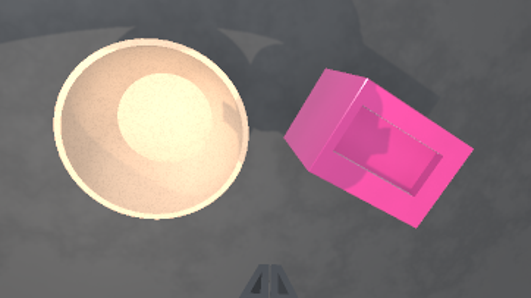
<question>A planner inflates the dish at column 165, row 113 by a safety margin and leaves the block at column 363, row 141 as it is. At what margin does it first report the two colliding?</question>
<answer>About 3.4 centimeters</answer>
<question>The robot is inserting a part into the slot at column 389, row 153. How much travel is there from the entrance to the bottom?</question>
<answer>About 0.7 centimeters</answer>
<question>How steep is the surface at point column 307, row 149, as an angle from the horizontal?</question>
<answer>About 90 deg</answer>
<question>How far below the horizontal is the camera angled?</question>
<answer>About 71 deg</answer>
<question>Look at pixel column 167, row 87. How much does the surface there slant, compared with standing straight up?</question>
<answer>About 90 deg</answer>
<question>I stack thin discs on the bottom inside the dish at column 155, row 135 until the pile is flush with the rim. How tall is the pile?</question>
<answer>About 4.5 centimeters</answer>
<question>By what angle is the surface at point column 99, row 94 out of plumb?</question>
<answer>About 28 deg</answer>
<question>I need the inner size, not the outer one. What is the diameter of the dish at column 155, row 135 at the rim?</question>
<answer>About 10.5 centimeters</answer>
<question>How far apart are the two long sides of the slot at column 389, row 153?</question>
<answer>About 3.1 centimeters</answer>
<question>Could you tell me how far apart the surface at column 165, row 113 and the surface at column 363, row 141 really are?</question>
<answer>About 14.0 centimeters</answer>
